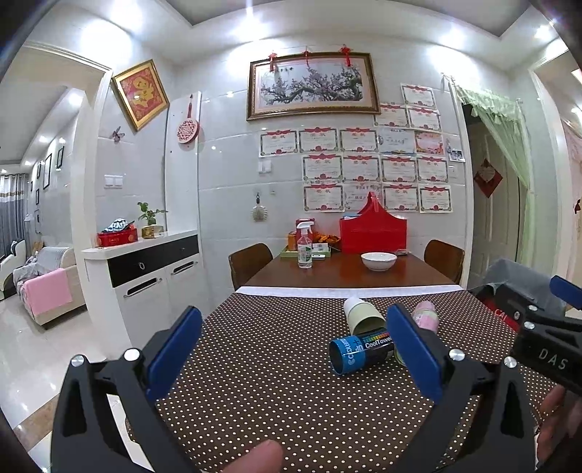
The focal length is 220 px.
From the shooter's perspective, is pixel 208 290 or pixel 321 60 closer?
pixel 321 60

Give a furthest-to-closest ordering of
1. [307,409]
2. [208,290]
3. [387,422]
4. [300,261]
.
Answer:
[208,290]
[300,261]
[307,409]
[387,422]

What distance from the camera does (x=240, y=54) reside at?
1384mm

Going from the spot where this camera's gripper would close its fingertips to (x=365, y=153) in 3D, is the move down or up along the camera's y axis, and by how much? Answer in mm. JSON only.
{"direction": "up", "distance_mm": 655}

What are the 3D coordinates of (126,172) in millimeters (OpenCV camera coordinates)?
(-1192, -507, 1216)

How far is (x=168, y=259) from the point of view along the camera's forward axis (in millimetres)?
1314

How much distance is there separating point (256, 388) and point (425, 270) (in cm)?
89.1

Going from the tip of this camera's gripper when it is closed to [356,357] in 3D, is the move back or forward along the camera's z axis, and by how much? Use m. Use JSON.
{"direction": "forward", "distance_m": 0.199}

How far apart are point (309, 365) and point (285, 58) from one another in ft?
6.42

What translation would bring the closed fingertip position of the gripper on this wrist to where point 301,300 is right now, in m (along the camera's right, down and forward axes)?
(0.028, 0.145, 0.563)

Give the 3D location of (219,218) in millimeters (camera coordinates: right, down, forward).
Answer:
(-568, -191, 1661)

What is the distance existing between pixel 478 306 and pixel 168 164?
2169 millimetres

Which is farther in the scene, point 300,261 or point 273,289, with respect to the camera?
point 300,261

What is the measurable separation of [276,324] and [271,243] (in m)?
1.10

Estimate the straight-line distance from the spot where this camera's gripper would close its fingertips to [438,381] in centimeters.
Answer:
9.2

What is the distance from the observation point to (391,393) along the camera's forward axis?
28.0cm

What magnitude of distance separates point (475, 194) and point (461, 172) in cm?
103.0

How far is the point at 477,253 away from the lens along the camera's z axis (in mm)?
1932

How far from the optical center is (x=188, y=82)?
4.920 ft

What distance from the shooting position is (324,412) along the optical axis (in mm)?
262

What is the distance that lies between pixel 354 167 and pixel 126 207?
163.1cm

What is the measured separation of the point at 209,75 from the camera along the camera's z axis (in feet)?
4.79

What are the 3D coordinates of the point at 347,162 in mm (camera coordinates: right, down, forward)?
(372, -554, 1431)

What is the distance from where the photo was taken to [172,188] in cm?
165.8

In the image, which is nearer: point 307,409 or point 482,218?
point 307,409

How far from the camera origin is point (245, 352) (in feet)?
1.40

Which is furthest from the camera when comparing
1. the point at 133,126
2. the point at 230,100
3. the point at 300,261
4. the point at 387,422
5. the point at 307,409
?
the point at 230,100
